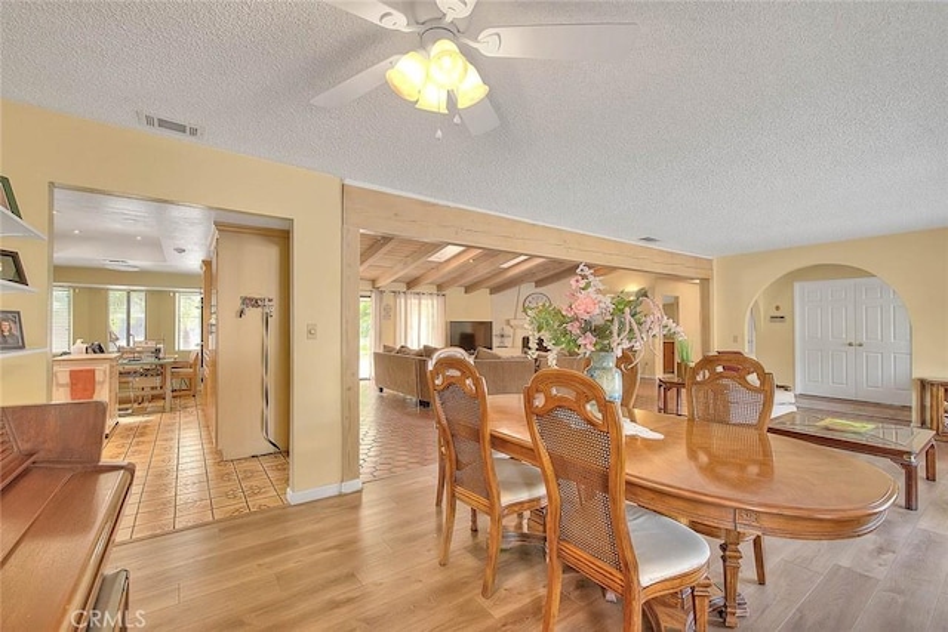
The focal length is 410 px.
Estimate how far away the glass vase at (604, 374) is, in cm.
195.3
